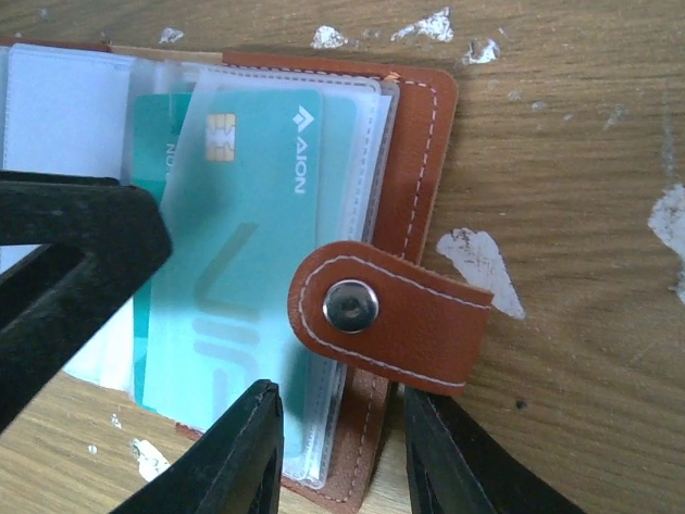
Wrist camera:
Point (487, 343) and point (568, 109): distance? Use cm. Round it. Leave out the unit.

5

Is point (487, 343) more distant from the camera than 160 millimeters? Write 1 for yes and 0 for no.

0

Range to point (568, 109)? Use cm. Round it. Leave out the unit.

8

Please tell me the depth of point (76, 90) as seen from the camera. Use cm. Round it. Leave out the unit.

12

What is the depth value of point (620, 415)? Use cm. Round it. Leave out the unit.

8

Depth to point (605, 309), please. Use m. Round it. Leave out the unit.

0.08

